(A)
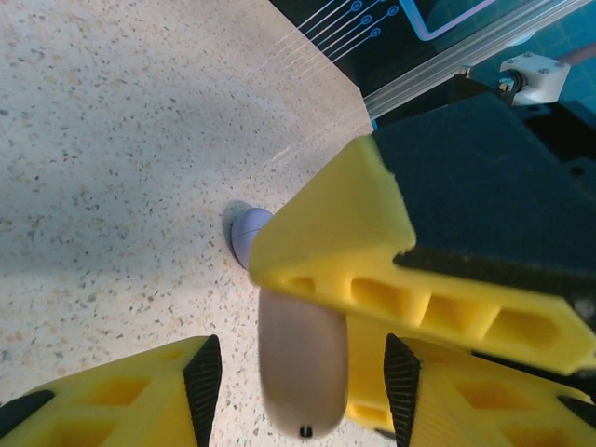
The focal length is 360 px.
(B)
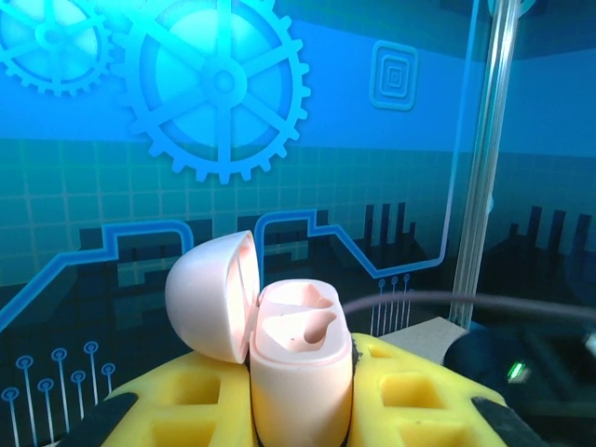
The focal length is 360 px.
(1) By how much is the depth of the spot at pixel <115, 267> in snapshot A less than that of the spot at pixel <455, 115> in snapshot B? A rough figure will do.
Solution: 0.60 m.
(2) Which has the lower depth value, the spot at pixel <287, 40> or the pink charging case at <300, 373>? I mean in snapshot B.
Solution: The pink charging case at <300, 373>.
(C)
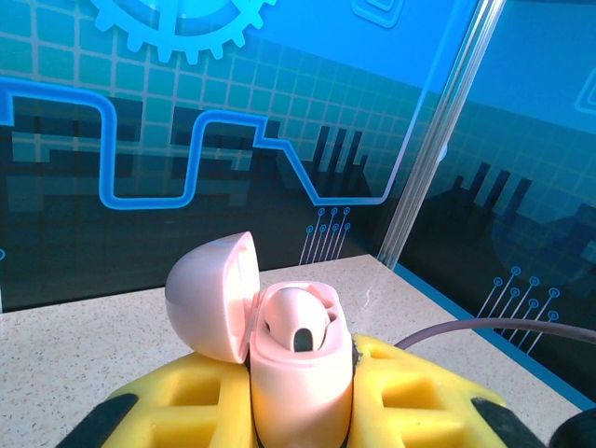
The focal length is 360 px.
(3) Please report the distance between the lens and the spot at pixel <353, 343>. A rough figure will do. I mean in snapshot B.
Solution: About 0.08 m.
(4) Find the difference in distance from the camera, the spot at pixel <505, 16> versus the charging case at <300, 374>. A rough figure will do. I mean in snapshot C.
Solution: About 0.65 m.
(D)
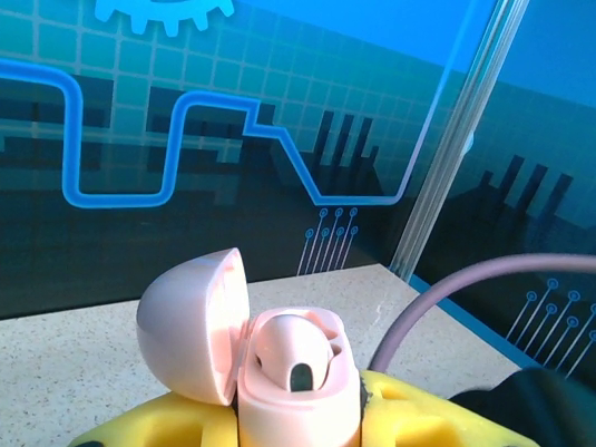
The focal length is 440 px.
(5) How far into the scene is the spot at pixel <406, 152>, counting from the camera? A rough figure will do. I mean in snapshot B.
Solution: About 0.73 m.
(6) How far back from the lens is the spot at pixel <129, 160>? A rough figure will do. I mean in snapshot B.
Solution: About 0.47 m.
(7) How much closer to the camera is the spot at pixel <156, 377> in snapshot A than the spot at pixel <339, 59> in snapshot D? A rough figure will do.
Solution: 0.56 m.
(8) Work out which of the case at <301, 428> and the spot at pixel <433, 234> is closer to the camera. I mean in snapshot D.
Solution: The case at <301, 428>.
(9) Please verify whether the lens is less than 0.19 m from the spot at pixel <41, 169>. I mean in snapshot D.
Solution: No.
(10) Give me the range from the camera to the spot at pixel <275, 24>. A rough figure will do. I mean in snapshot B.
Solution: About 0.54 m.
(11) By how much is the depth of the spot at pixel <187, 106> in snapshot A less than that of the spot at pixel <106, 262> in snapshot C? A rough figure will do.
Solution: 0.26 m.
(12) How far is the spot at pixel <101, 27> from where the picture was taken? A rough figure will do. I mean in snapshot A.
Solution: About 0.22 m.
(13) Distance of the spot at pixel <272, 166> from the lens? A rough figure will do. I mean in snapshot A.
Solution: About 0.33 m.
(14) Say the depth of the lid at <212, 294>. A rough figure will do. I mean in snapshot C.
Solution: About 0.06 m.
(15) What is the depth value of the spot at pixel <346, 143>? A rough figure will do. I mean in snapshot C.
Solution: About 0.70 m.
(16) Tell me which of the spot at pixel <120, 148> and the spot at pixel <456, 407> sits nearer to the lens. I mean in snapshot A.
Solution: The spot at pixel <456, 407>.
